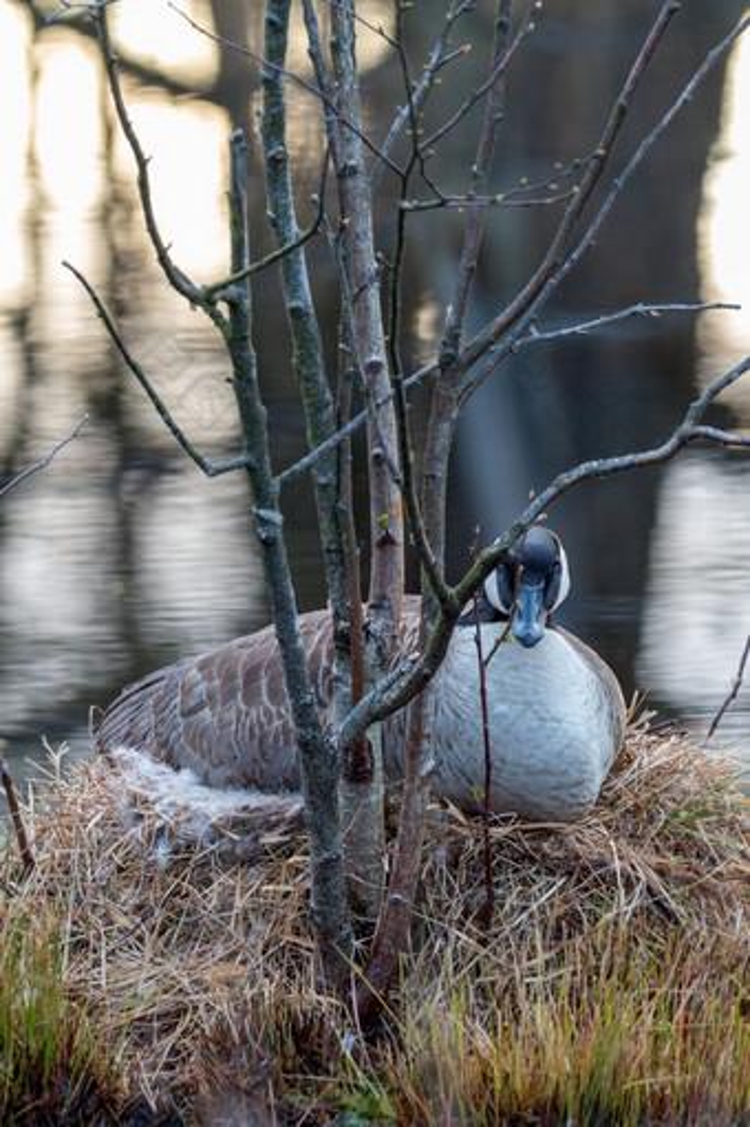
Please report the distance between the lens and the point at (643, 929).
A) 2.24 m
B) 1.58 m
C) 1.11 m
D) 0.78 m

A) 2.24 m

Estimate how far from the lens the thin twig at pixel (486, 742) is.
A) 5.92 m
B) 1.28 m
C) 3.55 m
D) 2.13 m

D) 2.13 m

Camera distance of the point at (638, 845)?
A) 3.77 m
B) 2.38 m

B) 2.38 m

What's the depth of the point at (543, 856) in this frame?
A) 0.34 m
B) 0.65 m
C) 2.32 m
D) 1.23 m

C) 2.32 m

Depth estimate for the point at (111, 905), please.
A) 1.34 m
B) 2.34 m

B) 2.34 m

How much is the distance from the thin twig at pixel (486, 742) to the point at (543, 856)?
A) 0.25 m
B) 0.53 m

A) 0.25 m

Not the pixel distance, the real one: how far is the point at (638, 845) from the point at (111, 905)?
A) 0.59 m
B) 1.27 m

A) 0.59 m

